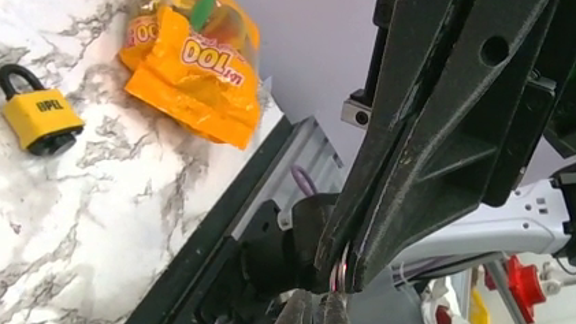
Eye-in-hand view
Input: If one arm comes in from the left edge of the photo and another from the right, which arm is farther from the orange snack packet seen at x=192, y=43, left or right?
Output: Right
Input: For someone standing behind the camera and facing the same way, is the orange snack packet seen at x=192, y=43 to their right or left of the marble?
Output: Right
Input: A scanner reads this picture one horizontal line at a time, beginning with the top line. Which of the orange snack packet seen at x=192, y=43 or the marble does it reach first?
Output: The orange snack packet
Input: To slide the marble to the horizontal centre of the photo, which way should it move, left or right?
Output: Right
